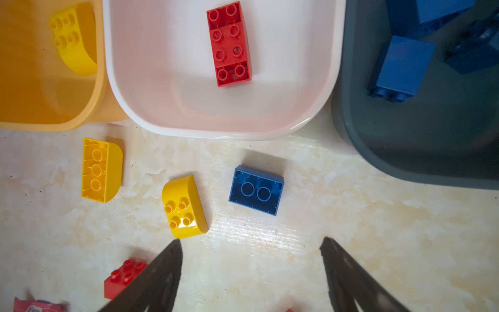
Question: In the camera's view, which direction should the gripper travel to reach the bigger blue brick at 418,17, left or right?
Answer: right

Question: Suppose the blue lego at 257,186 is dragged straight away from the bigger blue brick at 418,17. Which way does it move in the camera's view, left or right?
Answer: left

